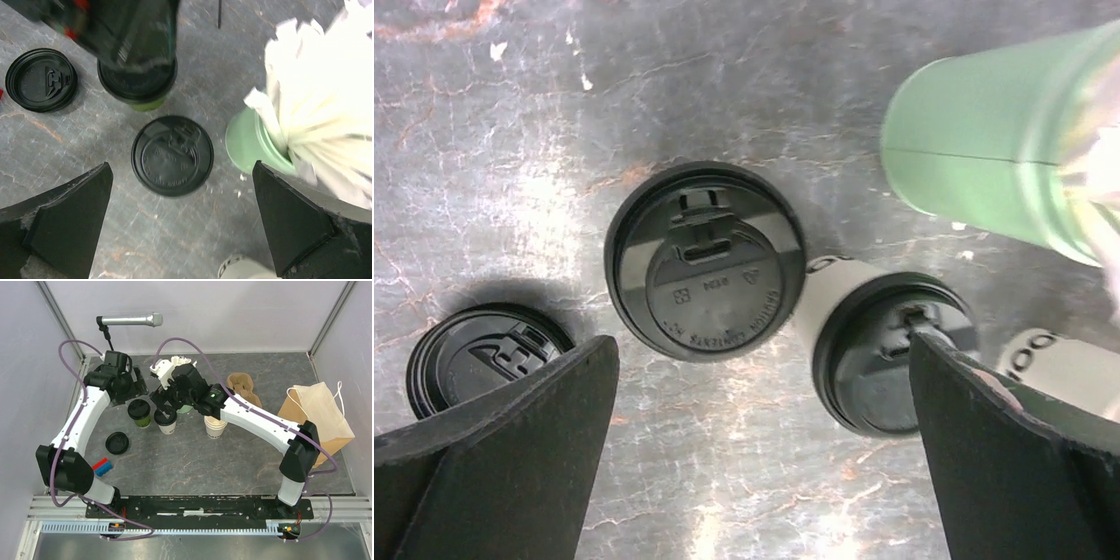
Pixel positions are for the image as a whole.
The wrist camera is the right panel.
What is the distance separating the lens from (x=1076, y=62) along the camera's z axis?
0.188 m

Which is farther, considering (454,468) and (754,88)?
(754,88)

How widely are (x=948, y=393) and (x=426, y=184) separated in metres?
0.300

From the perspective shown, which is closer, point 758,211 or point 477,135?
point 758,211

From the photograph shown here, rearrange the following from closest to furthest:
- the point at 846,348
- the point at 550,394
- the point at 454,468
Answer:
the point at 454,468, the point at 550,394, the point at 846,348

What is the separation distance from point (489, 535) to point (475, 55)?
0.277 m

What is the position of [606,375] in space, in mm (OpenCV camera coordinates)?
(-38, 26, 139)

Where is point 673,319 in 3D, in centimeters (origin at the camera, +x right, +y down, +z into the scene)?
(-3.2, 1.7, 21.8)

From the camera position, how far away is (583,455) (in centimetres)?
12.1

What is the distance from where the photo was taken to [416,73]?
0.904 ft

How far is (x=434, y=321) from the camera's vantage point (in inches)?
12.29

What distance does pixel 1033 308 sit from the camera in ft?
1.307

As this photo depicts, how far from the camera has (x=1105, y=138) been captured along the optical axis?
139 mm

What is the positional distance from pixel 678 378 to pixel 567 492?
9.58 inches

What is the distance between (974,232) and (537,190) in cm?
30.1

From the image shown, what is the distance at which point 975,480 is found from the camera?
0.325 feet

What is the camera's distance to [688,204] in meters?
0.203

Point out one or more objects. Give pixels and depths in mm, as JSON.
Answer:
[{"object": "counter", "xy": [441, 140], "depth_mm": 286}, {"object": "olive-green cup", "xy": [705, 276], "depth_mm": 215}]
